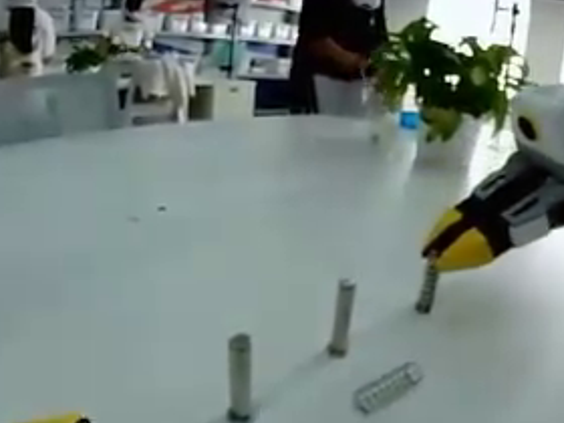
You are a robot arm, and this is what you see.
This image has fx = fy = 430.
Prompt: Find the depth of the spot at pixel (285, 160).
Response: In camera coordinates, the spot at pixel (285, 160) has a depth of 0.825 m.

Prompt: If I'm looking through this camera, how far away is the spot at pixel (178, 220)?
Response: From where the picture was taken, the spot at pixel (178, 220) is about 0.502 m away.

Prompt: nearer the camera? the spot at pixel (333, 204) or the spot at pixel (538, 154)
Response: The nearer to the camera, of the spot at pixel (333, 204) and the spot at pixel (538, 154), is the spot at pixel (538, 154).

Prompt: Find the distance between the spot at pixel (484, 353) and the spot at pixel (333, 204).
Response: From the spot at pixel (484, 353) to the spot at pixel (333, 204) it is 0.339 m.

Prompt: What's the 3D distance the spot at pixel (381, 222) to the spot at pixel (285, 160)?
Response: The direct distance between the spot at pixel (381, 222) and the spot at pixel (285, 160) works out to 0.334 m.

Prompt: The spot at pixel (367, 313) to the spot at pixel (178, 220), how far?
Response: Going straight from the spot at pixel (367, 313) to the spot at pixel (178, 220) covers 0.265 m.

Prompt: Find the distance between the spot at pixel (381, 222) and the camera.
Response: The spot at pixel (381, 222) sits 0.536 m from the camera.

